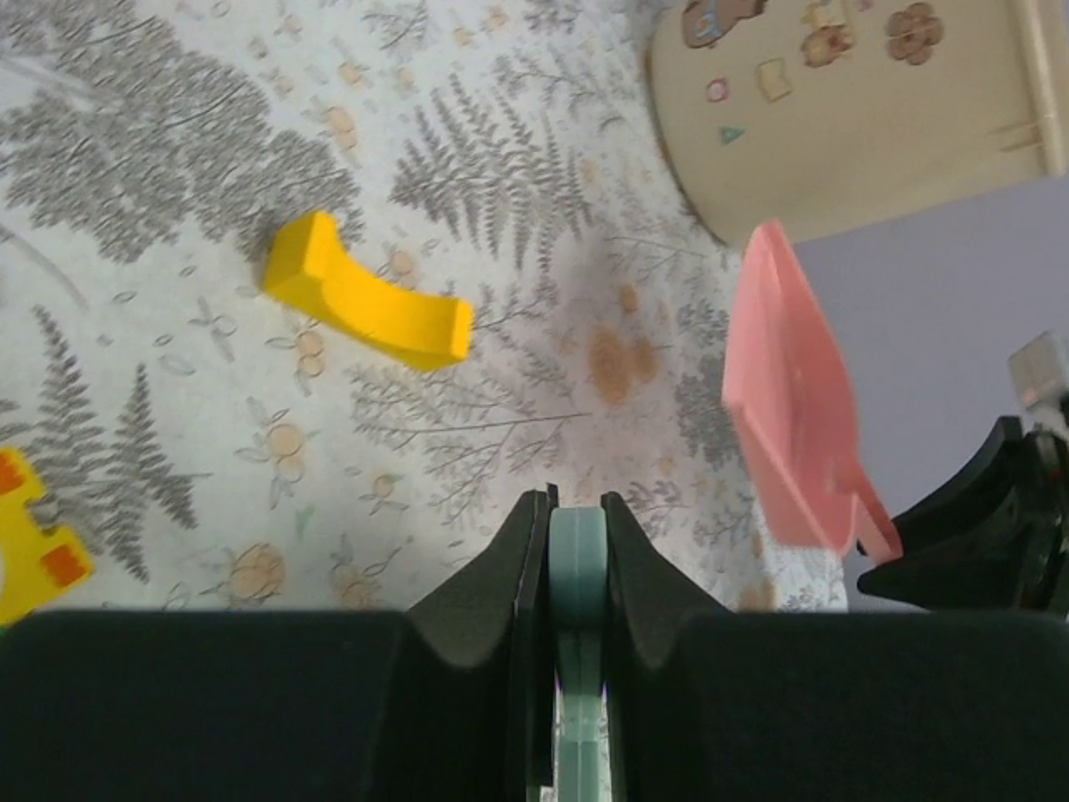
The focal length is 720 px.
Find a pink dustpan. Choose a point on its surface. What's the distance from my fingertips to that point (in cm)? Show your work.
Where the fingertips would meet: at (575, 499), depth: about 14.9 cm
Pink dustpan: at (797, 383), depth: about 38.5 cm
Ahead = object depth - fingertip depth = 38.5 - 14.9 = 23.6 cm
Right of the fingertips: about 11.5 cm
Down from the fingertips: about -3.2 cm
Total distance = sqrt(ahead^2 + right^2 + down^2) = sqrt(23.6^2 + 11.5^2 + (-3.2)^2) = 26.4 cm
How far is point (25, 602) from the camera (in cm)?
16.1
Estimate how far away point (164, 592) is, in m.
0.202
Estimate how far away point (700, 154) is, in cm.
51.3
